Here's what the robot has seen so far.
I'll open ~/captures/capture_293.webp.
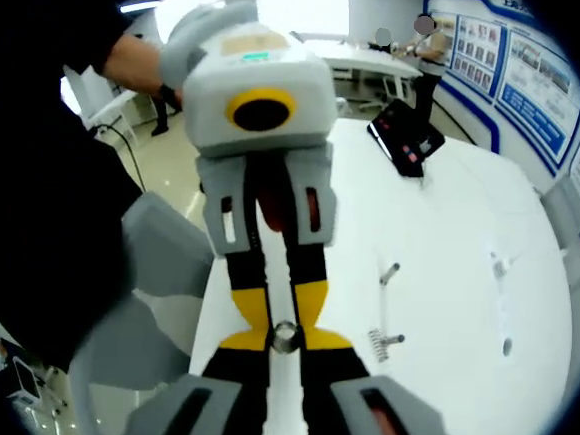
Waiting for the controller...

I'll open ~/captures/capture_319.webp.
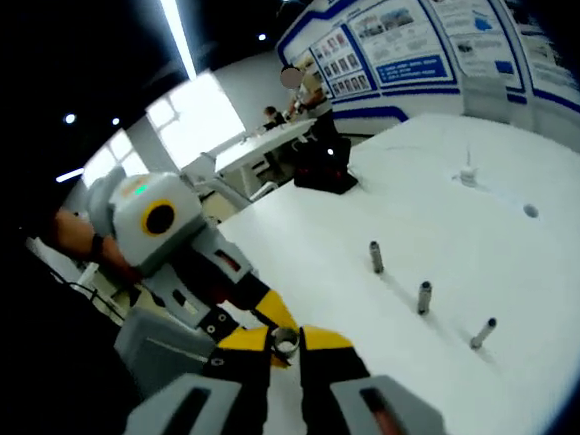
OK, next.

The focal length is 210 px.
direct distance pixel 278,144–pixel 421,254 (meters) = 1.87
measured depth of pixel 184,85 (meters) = 3.33
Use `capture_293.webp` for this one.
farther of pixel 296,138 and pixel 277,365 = pixel 277,365
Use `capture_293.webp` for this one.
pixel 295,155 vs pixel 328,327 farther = pixel 328,327
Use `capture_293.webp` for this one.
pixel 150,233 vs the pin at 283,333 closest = pin at 283,333
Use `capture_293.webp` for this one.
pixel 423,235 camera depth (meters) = 0.35
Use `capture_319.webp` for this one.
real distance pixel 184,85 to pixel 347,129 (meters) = 3.43
